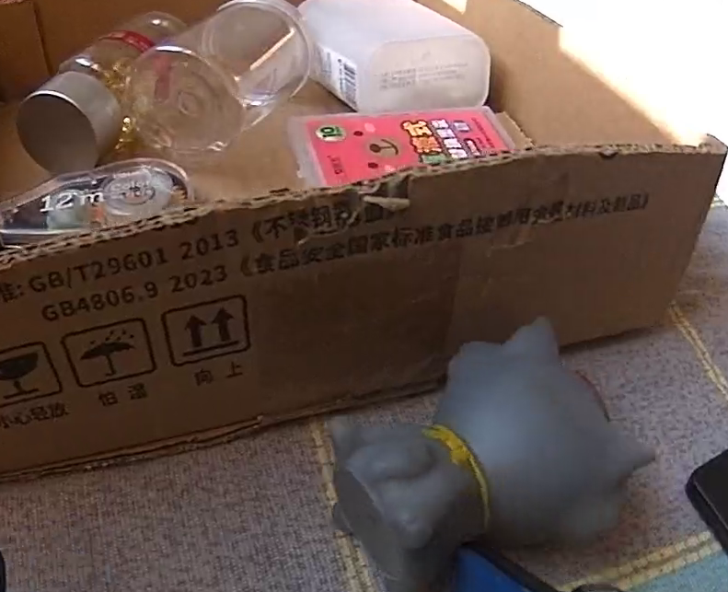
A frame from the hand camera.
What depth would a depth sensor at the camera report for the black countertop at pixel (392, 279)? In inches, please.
not in frame

